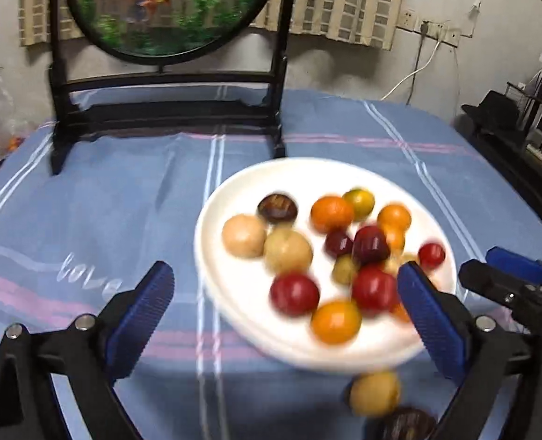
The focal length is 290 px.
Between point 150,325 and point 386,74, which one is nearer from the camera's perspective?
point 150,325

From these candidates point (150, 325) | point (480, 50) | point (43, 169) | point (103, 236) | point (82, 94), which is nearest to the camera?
point (150, 325)

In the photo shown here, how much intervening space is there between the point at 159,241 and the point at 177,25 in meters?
0.279

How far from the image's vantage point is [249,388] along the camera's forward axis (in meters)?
0.185

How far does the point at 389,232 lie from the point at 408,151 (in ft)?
0.781

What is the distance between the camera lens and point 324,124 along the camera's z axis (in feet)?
1.571

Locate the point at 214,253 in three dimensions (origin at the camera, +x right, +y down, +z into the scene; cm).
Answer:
(-5.0, 3.0, 25.0)

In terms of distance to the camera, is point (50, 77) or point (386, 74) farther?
point (386, 74)

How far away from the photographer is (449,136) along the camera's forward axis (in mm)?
502

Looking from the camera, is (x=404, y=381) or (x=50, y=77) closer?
(x=404, y=381)

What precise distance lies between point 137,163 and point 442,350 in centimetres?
38.6

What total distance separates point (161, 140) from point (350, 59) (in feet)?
2.828

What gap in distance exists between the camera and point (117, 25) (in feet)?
0.918

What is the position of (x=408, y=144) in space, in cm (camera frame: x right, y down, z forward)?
(24.3, -12.7, 45.1)

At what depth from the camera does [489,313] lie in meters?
0.229

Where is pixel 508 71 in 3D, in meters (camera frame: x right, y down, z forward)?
(1.225, -0.716, 0.942)

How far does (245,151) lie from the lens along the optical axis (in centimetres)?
41.3

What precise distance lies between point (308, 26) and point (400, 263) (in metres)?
0.892

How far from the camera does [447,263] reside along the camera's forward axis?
25.2cm

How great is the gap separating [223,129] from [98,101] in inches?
11.33

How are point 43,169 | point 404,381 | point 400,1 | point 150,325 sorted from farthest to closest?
point 400,1, point 43,169, point 404,381, point 150,325

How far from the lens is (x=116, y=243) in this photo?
0.856 feet

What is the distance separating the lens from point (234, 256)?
0.855 feet
